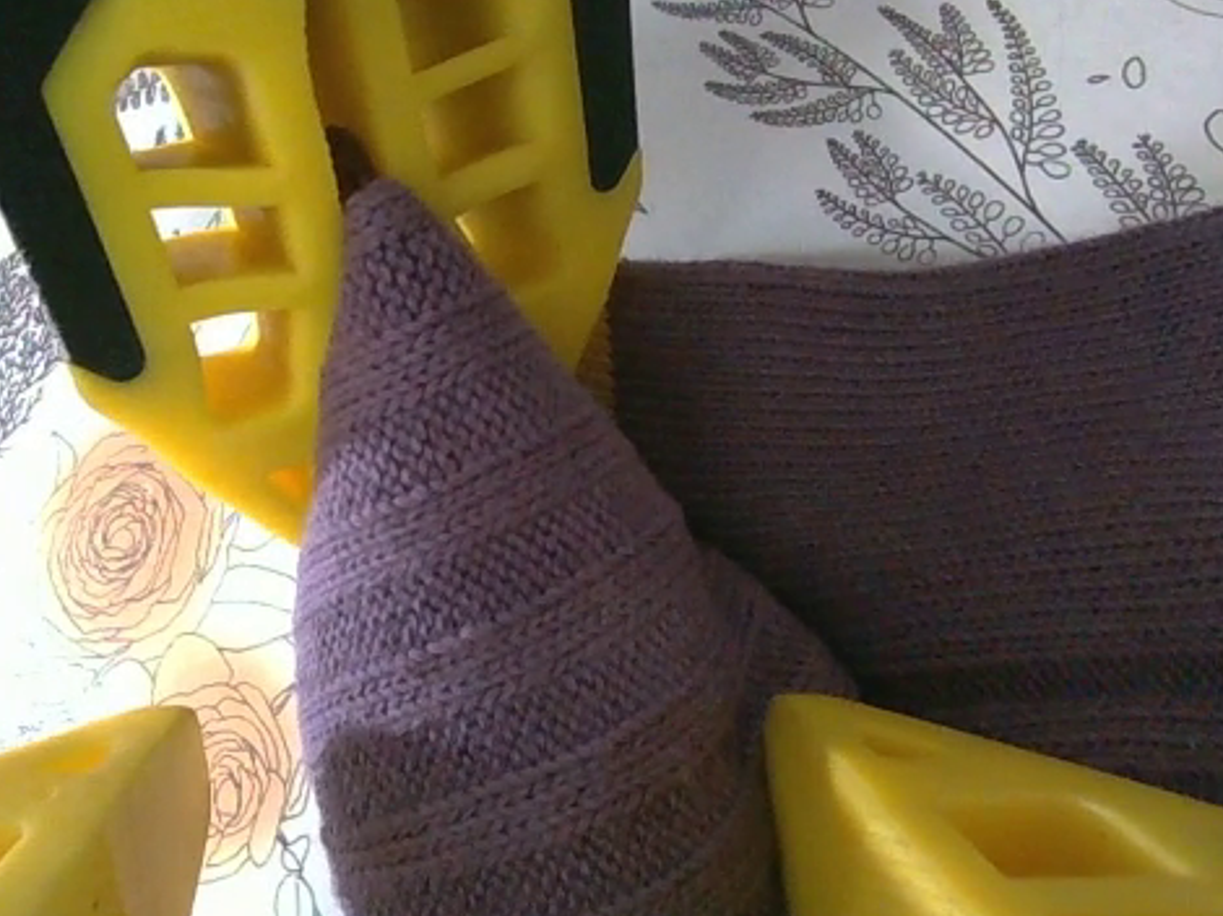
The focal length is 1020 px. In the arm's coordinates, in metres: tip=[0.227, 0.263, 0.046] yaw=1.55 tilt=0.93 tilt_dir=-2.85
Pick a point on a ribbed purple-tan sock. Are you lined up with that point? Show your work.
Ribbed purple-tan sock: at (534, 680)
Spot straight below the gripper: (483, 753)
Gap right in the image ~ 0.010 m
Gap up in the image ~ 0.004 m
Image right, in the arm's axes = (cos(yaw), sin(yaw)) = (cos(1.55), sin(1.55)) = (0.021, 1.000)
Image up, in the arm's axes = (-sin(yaw), cos(yaw)) = (-1.000, 0.021)
Move = gap right * image right + gap up * image up = 0.010 * (0.021, 1.000) + 0.004 * (-1.000, 0.021) = (-0.004, 0.010) m
New position = tip + move = (0.227, 0.263) + (-0.004, 0.010) = (0.223, 0.273) m
Length of the move = sqrt((-0.004)**2 + 0.010**2) = 0.011 m
Lined up (within 0.02 m)? 0.011 < 0.02, so yes
